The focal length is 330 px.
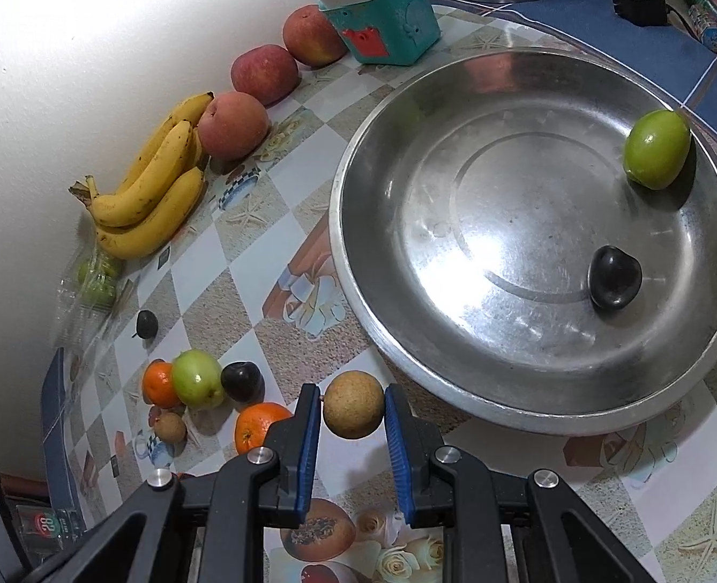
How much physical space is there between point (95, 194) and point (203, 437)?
1.016ft

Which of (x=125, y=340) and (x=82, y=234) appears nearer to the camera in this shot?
(x=125, y=340)

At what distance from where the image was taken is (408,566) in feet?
0.39

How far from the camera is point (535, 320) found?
0.14 metres

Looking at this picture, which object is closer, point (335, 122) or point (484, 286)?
point (484, 286)

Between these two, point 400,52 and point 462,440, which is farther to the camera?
point 400,52

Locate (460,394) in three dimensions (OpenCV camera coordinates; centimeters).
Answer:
(3.9, 3.8, 11.5)

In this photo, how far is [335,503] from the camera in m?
0.15

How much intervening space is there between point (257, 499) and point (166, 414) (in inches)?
7.54

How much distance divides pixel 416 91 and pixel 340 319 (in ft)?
0.52

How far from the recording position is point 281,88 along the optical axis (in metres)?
0.29

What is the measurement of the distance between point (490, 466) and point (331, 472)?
83mm

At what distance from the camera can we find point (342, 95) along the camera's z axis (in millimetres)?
262

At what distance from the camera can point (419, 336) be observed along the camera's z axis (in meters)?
0.16

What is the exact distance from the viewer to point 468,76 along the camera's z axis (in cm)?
17.8

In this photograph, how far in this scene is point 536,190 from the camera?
0.16m

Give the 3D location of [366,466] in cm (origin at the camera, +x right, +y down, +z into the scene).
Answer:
(0.5, 8.9, 15.0)

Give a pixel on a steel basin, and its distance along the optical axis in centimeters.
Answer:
(538, 381), 12.6 centimeters
